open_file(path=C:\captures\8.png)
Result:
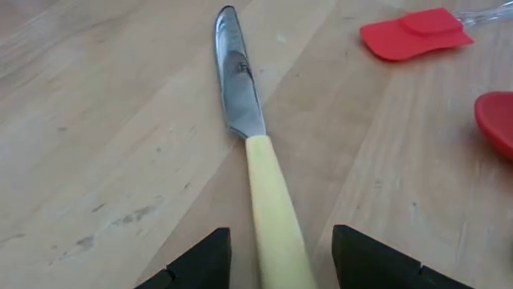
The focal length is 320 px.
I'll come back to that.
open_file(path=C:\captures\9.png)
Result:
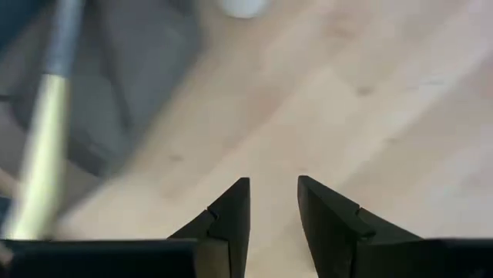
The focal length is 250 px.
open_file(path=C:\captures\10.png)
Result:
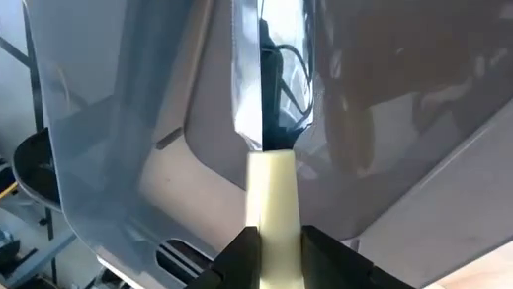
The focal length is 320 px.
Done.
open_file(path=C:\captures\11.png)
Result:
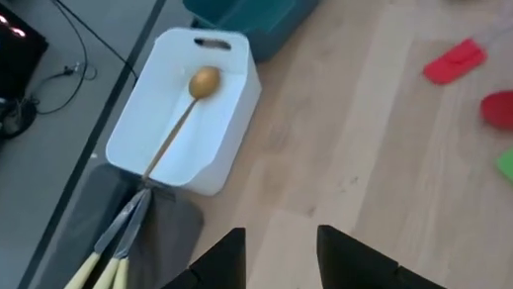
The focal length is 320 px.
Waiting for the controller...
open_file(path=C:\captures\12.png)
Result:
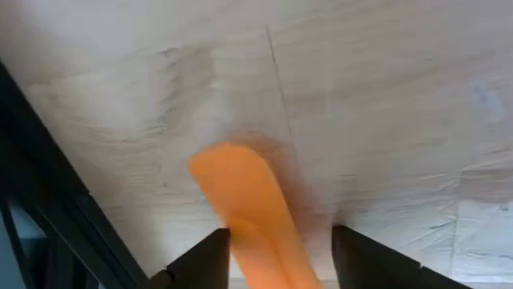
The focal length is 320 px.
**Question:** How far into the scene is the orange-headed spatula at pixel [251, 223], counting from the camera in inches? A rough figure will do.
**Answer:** 4 inches

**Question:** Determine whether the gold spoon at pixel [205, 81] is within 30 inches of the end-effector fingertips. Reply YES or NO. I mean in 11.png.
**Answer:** YES

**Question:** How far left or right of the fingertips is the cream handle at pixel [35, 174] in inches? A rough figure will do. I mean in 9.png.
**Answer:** Left: 8 inches

